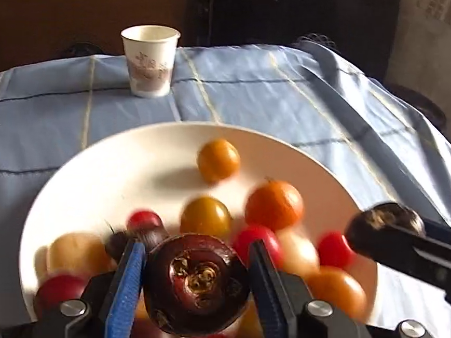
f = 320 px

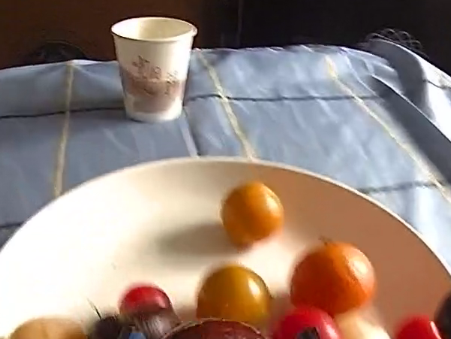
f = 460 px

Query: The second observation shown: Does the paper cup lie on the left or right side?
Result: left
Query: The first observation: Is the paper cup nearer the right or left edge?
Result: left
